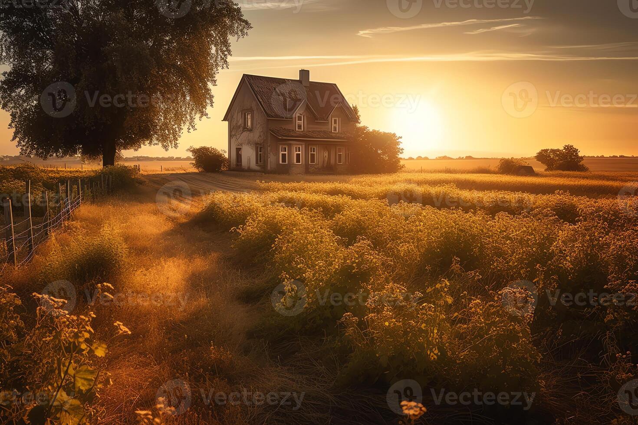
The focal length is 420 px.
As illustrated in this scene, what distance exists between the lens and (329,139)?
132 feet

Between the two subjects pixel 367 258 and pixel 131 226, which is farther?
pixel 131 226

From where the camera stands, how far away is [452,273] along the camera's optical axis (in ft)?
27.0

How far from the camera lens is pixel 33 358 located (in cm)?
379

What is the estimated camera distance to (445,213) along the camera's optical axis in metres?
11.4

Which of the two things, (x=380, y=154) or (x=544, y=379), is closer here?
(x=544, y=379)

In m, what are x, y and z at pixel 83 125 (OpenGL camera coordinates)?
(-15.60, 5.73, -27.81)

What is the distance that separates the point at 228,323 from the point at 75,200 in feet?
43.4

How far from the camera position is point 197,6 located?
28625 mm

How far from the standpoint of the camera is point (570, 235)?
756 centimetres

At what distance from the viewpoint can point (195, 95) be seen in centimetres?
3006

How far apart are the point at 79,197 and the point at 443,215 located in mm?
14582

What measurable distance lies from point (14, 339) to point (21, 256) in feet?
23.8

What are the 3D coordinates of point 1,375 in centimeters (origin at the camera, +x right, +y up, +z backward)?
(-272, -140, -361)

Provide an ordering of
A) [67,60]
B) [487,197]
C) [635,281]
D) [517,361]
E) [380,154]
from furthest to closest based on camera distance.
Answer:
1. [380,154]
2. [67,60]
3. [487,197]
4. [635,281]
5. [517,361]

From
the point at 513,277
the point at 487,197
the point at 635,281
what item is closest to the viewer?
the point at 635,281

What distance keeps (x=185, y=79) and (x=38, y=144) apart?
36.2 ft

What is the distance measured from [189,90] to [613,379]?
30.4m

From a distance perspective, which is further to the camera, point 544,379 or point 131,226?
point 131,226

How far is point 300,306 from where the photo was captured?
6621mm

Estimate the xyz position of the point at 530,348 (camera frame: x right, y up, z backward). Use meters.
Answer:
(2.19, -1.41, -4.37)

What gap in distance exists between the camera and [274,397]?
484 centimetres

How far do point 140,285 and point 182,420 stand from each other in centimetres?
451
